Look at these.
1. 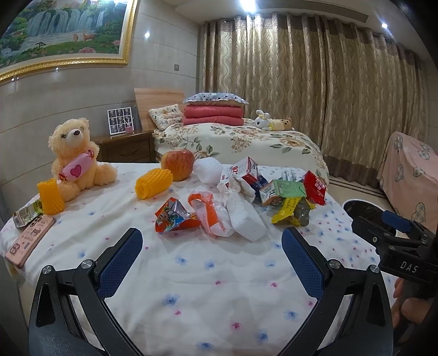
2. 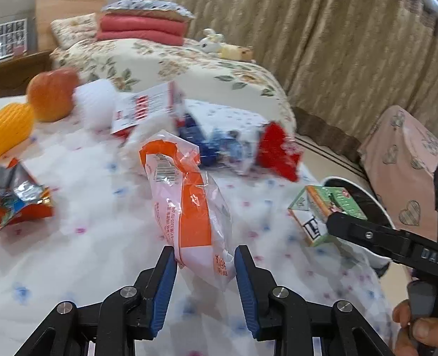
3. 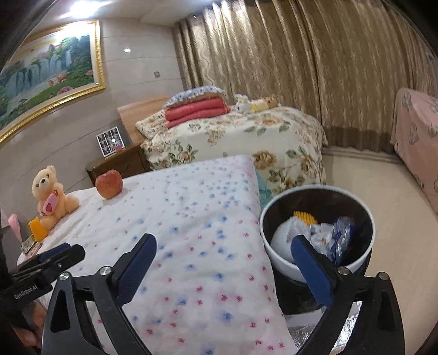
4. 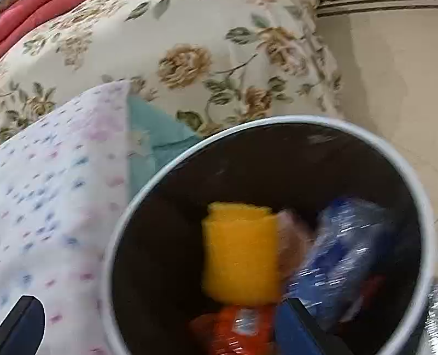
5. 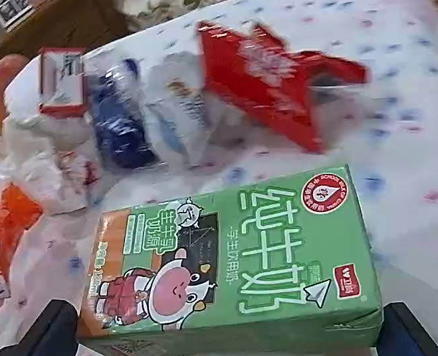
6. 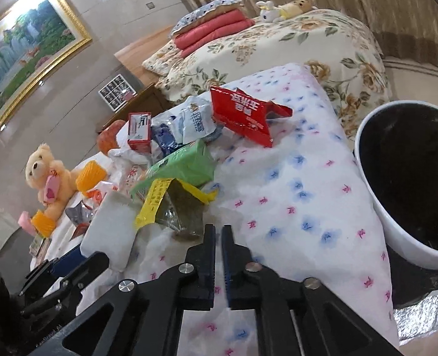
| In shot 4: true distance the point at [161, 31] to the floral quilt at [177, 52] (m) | 0.070 |
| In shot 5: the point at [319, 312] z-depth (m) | 0.091 |
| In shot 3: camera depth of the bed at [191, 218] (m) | 0.271 |
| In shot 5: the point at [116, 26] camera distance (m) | 1.414 |
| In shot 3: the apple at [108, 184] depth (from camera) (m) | 0.407 |
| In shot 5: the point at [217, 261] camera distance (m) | 0.110 |
